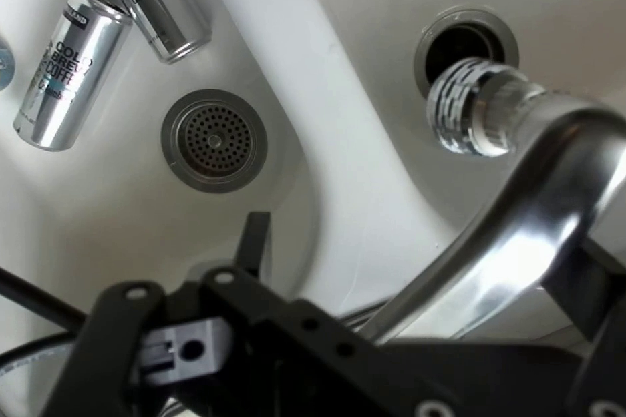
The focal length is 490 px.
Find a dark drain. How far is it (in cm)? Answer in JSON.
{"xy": [464, 47], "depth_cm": 55.1}
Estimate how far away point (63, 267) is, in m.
0.518
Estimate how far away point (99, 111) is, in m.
0.519
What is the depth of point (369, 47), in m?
0.540
